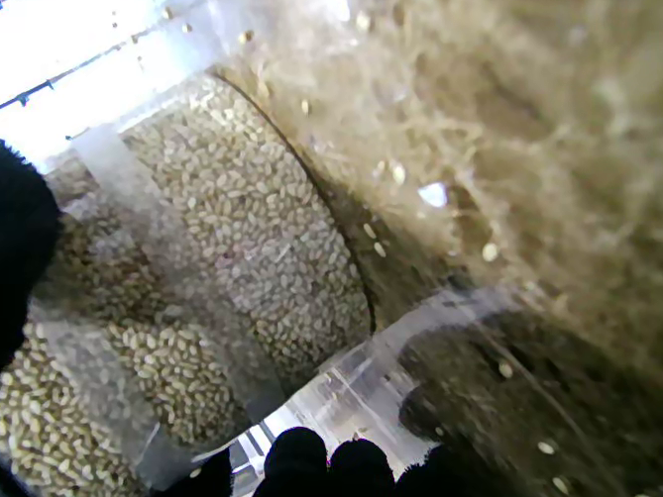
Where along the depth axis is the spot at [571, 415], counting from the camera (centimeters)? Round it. About 8 cm.
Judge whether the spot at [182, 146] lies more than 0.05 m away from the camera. Yes.
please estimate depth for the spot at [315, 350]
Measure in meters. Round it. About 0.11 m.
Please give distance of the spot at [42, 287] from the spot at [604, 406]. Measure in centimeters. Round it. About 8 cm.
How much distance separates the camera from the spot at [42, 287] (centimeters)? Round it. About 8 cm.
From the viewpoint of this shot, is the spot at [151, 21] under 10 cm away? No.
